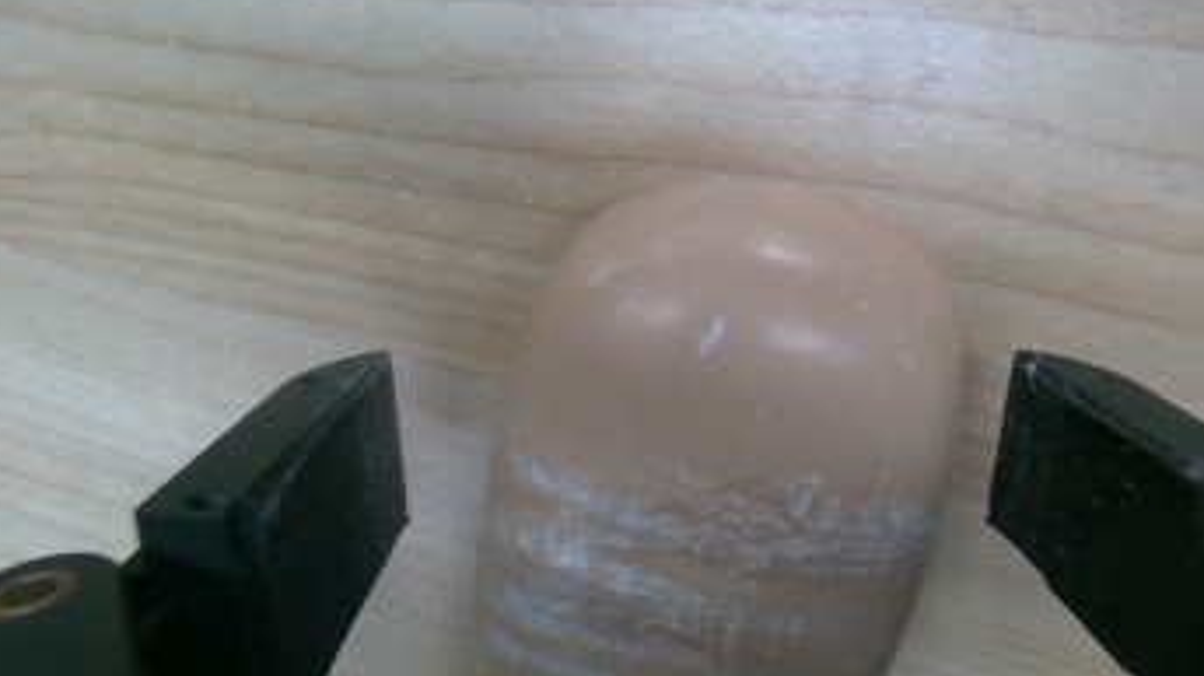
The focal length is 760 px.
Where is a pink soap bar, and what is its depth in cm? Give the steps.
Position in the image: (729, 478)
Endpoints: (495, 458), (931, 528)
Apparent size = sqrt((931 - 495)^2 + (528 - 458)^2) = 442 px
Actual size ≈ 4.6 cm
Depth = focal length * actual size / apparent size = 760 * 4.6 / 442 = 7.9 cm
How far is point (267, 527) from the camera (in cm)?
6.4
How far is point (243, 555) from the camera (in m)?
0.06
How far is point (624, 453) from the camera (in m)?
0.08
